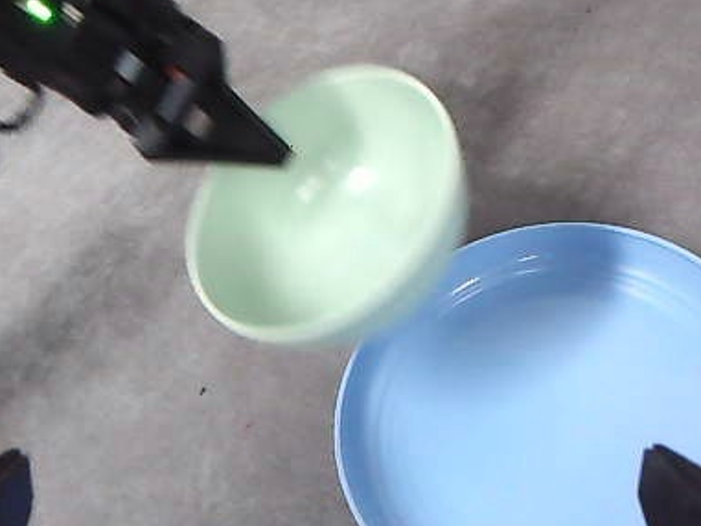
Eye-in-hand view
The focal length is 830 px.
What's the range from the camera to the bowl at column 324, row 205? Answer in centimeters.
=> Roughly 44.4 cm.
For my depth test, please say which of the spot at column 567, row 422 and the spot at column 116, row 405 is the farther object.
=> the spot at column 116, row 405
Distance of the spot at column 400, row 2 relative to the spot at column 374, row 295? Answer in centimeters.
=> About 35.7 cm, straight-line.
